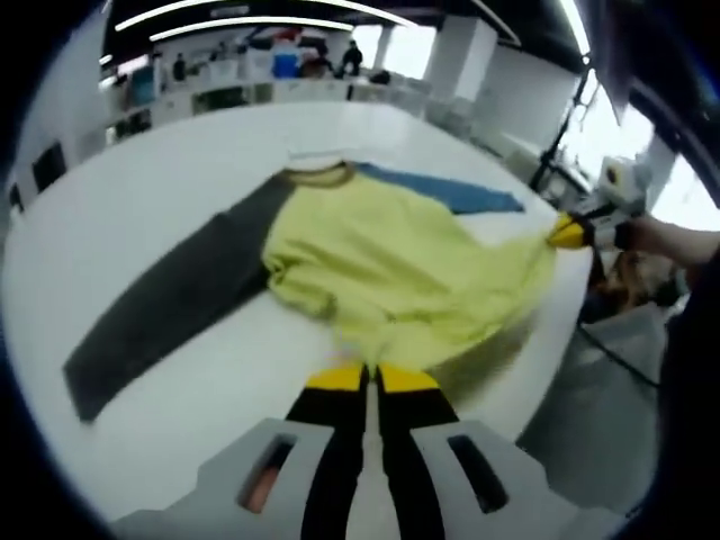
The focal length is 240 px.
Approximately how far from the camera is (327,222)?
1.013 feet

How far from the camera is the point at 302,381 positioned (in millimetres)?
178

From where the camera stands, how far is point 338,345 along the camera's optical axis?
0.208 metres

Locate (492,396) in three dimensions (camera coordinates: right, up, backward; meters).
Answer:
(0.127, -0.137, -0.196)

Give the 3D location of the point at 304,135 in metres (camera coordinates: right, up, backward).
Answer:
(-0.167, 0.330, -0.538)

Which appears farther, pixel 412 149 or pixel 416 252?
pixel 412 149

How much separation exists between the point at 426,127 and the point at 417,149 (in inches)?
14.68

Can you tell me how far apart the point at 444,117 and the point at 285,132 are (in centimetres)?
330.9

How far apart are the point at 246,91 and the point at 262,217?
10.284 ft

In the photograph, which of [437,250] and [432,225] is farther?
[432,225]

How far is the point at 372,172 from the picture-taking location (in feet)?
1.442

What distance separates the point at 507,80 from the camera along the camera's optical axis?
2.992m

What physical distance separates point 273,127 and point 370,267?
1.827 ft

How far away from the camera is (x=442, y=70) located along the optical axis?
3201 millimetres

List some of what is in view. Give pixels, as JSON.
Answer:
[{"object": "white table", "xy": [147, 191]}]

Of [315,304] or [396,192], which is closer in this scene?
[315,304]

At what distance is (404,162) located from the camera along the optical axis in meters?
0.527

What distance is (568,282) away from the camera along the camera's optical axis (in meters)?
0.365
